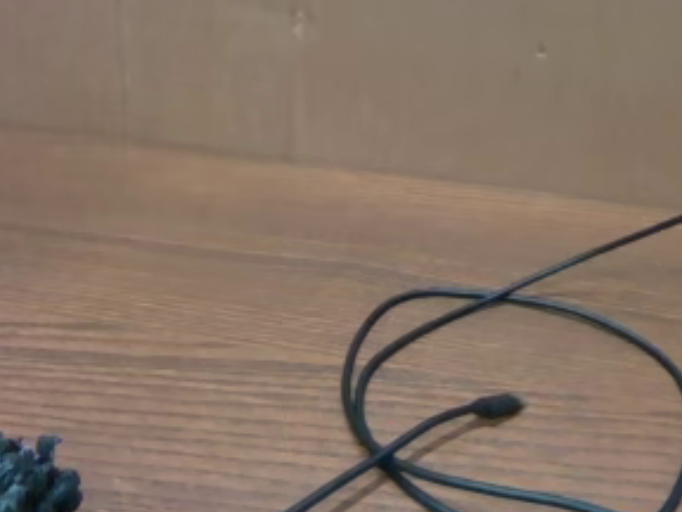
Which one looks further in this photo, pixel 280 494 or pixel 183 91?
pixel 183 91

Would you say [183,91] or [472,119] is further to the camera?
[183,91]

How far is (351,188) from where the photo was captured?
0.609 m

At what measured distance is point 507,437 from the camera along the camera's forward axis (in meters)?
0.370

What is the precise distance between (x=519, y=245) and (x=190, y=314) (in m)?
0.228

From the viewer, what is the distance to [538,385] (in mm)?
403

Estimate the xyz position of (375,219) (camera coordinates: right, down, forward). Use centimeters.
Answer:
(2.7, -2.7, 56.5)

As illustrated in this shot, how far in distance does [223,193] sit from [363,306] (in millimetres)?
182

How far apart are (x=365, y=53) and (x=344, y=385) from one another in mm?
303

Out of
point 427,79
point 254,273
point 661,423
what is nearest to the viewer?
point 661,423

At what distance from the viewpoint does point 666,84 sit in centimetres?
55.6

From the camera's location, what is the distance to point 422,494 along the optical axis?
33.7 cm

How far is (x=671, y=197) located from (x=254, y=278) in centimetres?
34.1

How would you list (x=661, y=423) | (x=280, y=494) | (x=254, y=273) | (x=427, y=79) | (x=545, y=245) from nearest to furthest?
(x=280, y=494), (x=661, y=423), (x=254, y=273), (x=545, y=245), (x=427, y=79)

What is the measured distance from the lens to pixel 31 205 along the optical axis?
57.0 cm

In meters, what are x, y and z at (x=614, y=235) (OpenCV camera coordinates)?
(0.203, -0.015, 0.552)

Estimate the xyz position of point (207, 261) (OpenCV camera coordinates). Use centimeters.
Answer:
(-8.4, 0.3, 50.6)

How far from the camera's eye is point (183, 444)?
36.6cm

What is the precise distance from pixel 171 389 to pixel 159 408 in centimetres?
1.4

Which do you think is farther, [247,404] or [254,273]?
[254,273]

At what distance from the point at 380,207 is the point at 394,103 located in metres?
0.094

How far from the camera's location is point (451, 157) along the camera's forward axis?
0.624 meters

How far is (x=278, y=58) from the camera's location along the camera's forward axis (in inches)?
24.44
